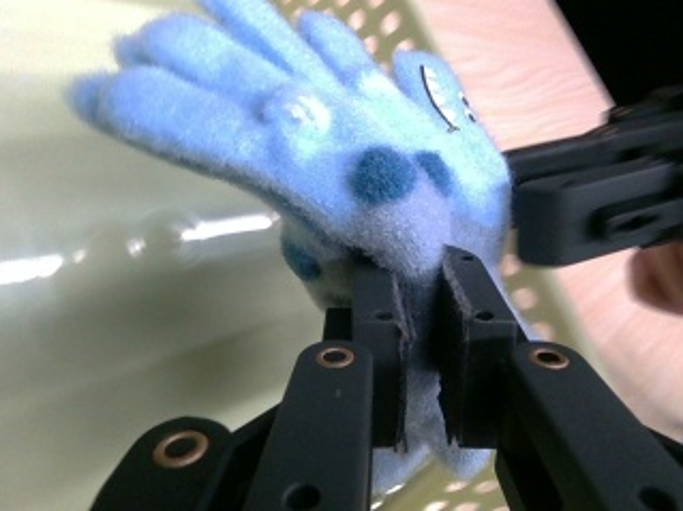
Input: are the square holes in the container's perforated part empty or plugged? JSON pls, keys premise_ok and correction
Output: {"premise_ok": false, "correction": "the holes aren't square, they're rounded"}
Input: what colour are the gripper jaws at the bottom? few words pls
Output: Black
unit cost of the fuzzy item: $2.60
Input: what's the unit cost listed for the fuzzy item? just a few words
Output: $2.60 each
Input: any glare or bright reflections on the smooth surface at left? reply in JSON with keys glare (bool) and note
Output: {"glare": true, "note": "bright white streaks and spots reflect off the smooth surface on the left"}
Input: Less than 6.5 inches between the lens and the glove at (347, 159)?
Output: Yes.
